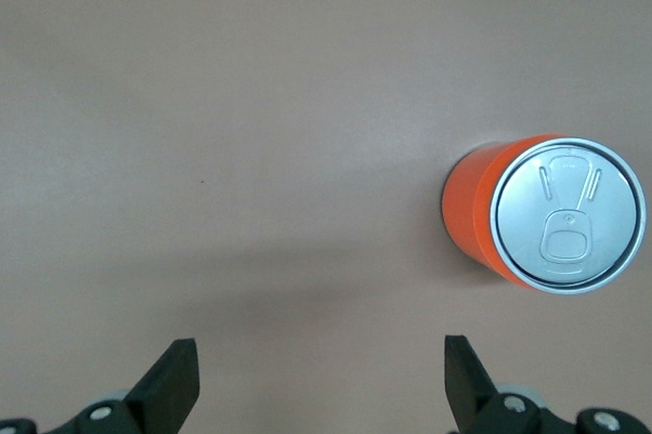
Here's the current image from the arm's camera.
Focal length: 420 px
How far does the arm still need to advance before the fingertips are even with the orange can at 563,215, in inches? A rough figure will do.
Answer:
Approximately 11 in.
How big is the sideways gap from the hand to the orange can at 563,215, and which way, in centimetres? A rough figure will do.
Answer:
24 cm right.
